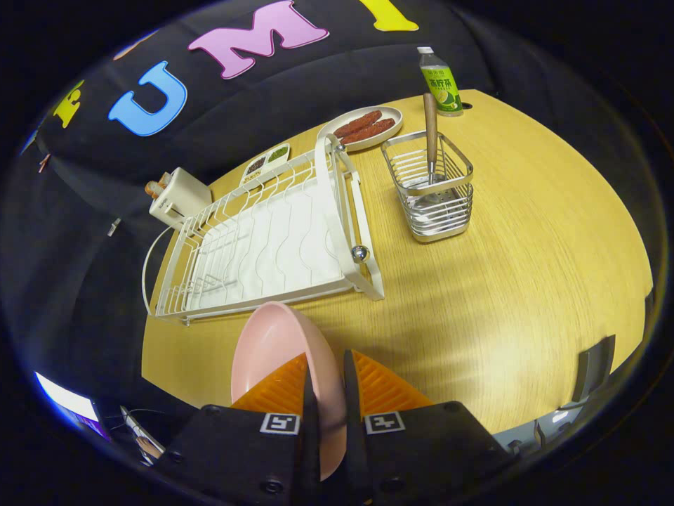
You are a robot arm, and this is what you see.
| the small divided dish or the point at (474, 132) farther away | the small divided dish |
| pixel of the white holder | (179, 197) |
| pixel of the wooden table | (510, 281) |
